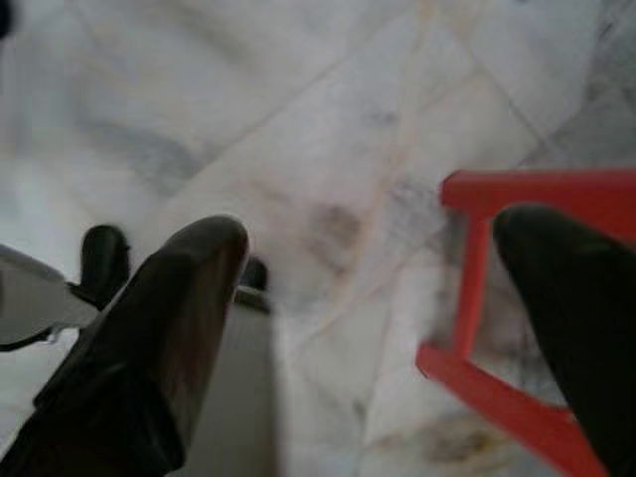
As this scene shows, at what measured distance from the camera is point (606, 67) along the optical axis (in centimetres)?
68.1

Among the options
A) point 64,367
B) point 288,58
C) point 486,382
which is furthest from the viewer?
point 288,58

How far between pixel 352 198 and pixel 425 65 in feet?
0.811

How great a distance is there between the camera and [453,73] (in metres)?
0.654

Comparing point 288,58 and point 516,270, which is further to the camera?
point 288,58

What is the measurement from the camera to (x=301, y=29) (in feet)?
2.064

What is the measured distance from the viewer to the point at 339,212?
2.177 feet

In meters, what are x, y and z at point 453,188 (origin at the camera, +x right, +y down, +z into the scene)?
(0.212, -0.074, 0.636)

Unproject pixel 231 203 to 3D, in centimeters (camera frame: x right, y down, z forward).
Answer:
(-14.4, -5.1, 64.7)

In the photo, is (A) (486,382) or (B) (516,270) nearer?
(B) (516,270)

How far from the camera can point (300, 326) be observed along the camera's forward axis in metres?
0.671

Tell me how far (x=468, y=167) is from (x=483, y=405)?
1.238ft

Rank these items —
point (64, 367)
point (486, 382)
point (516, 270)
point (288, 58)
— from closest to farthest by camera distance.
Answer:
point (64, 367) < point (516, 270) < point (486, 382) < point (288, 58)

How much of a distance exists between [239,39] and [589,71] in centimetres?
58.9

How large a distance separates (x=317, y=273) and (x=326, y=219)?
9.2 centimetres

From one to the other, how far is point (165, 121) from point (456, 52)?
1.582 feet

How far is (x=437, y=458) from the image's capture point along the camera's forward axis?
0.711m

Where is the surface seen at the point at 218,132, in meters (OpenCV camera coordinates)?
(-0.163, -0.163, 0.635)

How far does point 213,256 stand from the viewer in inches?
3.21

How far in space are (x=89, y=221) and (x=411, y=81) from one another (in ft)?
1.844

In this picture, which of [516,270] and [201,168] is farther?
[201,168]

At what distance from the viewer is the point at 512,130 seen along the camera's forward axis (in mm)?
673

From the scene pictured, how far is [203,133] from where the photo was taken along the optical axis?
2.074ft
